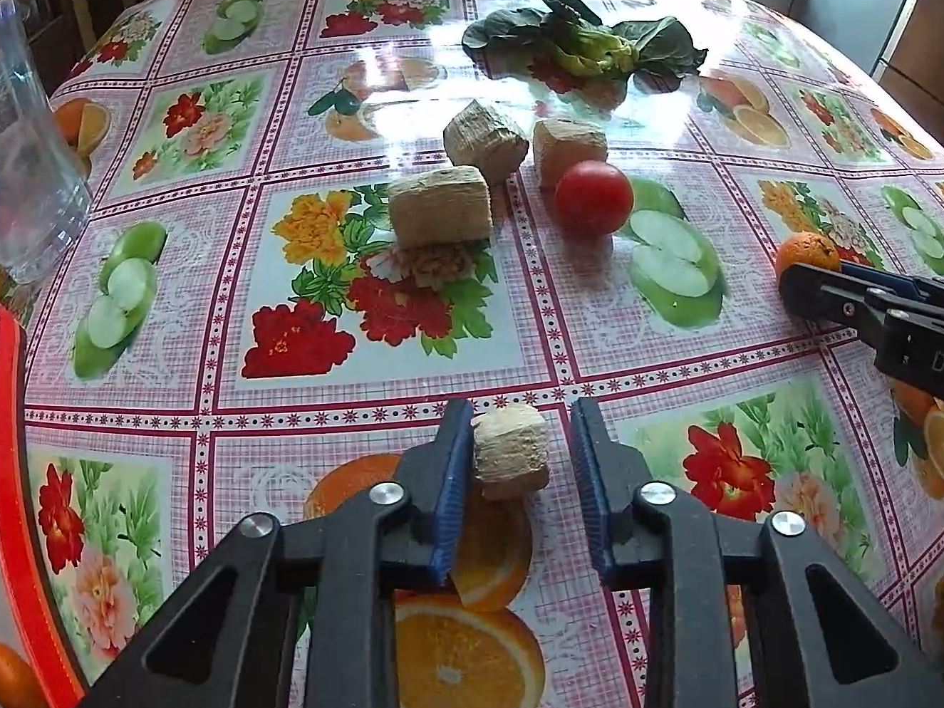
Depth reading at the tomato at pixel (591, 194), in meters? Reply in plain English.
It's roughly 0.164 meters from the lens.
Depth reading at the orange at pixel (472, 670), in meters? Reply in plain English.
It's roughly 0.085 meters from the lens.
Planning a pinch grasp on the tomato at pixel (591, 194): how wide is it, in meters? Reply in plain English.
0.031 meters wide.
